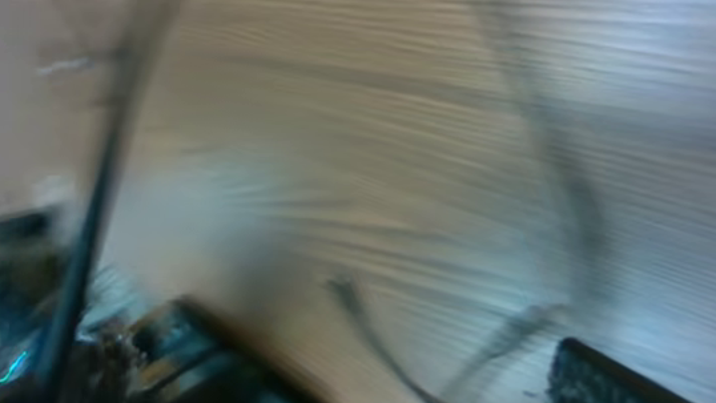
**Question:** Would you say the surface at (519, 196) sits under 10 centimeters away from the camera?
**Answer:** nope

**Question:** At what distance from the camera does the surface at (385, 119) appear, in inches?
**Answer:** 10.7 inches

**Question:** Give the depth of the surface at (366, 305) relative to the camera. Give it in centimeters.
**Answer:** 32.6 centimeters

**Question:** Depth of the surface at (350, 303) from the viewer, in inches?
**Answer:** 13.3 inches

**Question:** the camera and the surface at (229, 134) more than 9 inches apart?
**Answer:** yep

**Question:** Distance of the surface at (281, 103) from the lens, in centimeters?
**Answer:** 32.6 centimeters

